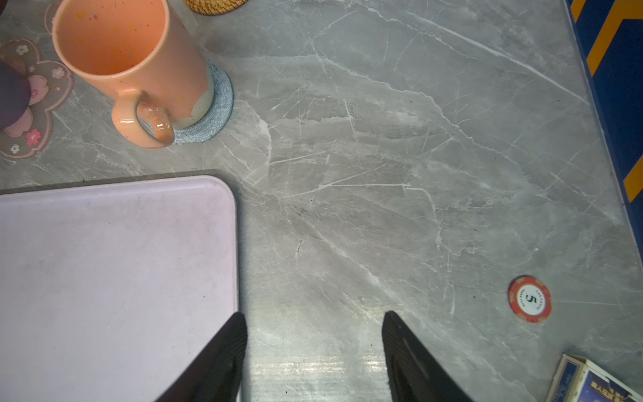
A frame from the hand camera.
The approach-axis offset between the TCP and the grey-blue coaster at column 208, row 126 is 20 centimetres.
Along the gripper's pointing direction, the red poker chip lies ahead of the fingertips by 9 centimetres.
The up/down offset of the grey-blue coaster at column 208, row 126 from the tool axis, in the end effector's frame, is 4 centimetres up.
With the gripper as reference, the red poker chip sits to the right.
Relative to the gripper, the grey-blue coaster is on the left.
